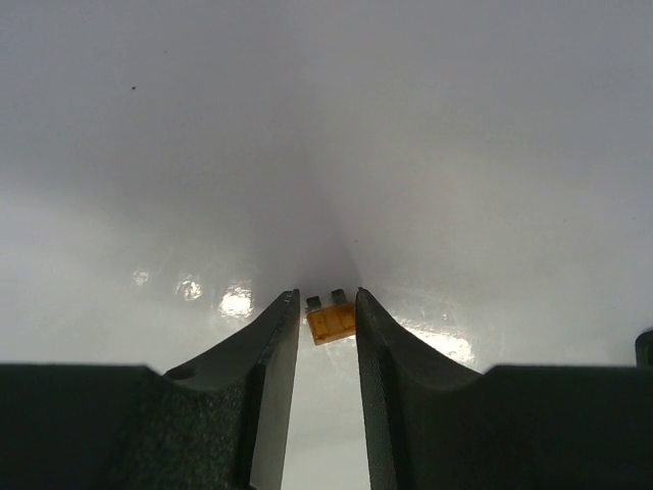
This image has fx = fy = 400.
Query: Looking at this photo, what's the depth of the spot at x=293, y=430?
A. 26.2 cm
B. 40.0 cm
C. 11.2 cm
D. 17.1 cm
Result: D
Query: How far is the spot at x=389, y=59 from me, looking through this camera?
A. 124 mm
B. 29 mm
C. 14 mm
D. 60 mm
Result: A
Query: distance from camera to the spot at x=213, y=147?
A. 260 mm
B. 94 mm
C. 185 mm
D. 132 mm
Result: D
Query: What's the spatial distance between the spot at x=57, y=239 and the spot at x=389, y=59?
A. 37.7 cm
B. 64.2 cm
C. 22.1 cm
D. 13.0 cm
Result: D
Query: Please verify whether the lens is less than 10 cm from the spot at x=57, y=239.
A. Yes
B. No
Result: B
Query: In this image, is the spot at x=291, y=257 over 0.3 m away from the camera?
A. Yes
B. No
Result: B
